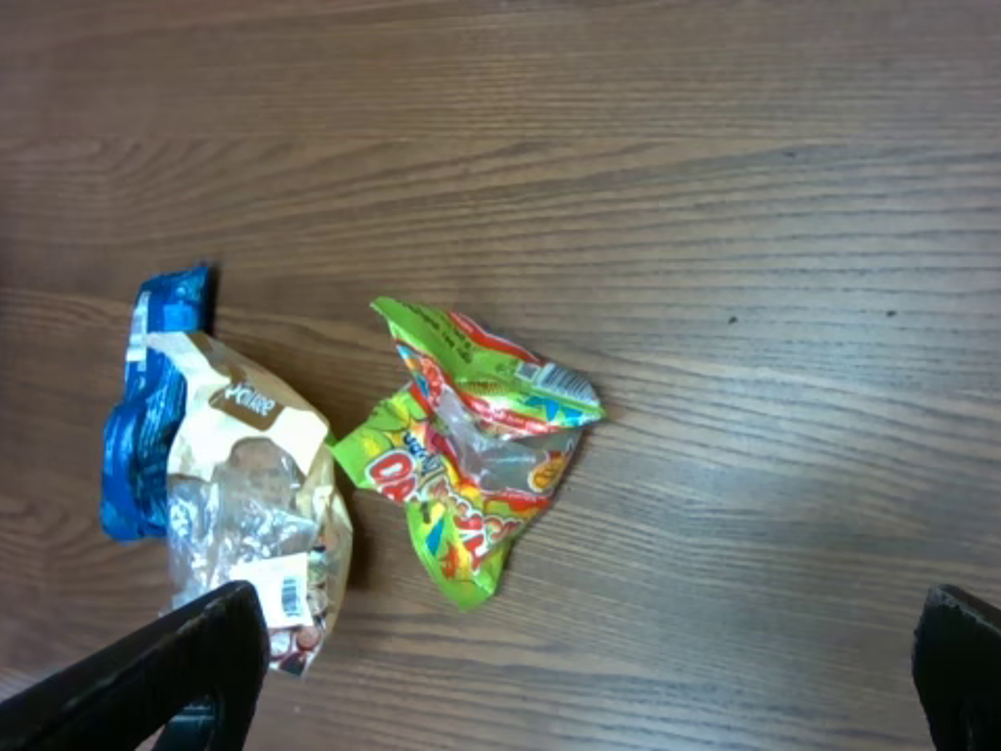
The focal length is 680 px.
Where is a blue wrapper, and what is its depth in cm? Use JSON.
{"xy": [172, 309], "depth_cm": 44.9}
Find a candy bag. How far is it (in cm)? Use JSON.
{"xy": [261, 522], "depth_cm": 39.5}
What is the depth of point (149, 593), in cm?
46.9
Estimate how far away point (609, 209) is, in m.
0.386
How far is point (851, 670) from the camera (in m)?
0.326
